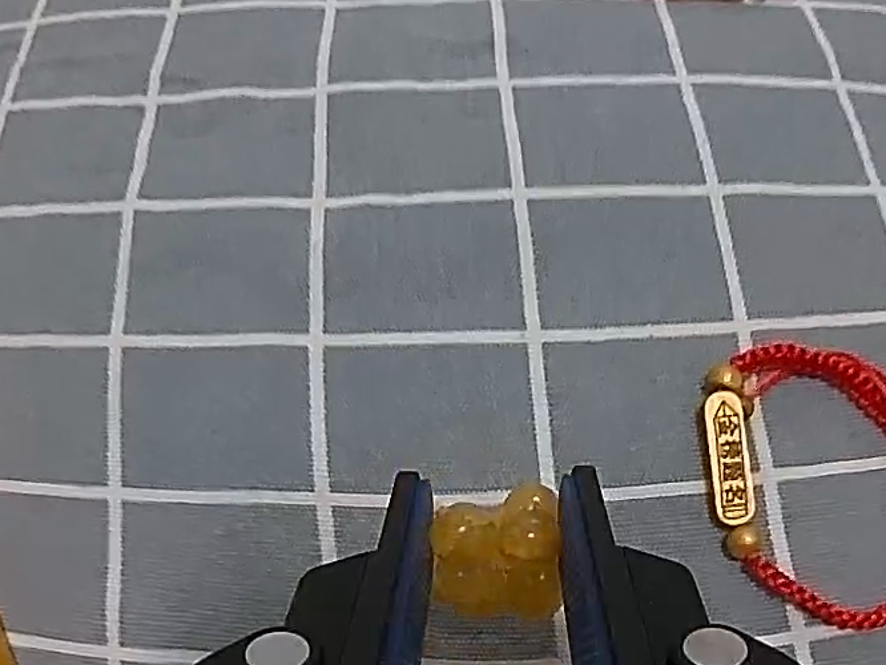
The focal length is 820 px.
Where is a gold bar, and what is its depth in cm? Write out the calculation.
Location: (723, 420)
Endpoints: (719, 389), (735, 527)
Apparent size = √((735 - 719)² + (527 - 389)²) = 139 px
Real size ≈ 3.1 cm
Depth = focal length × real size / apparent size = 820 × 3.1 / 139 = 18.3 cm
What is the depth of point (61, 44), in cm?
22.2
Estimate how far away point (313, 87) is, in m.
0.217
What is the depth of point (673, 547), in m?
0.169
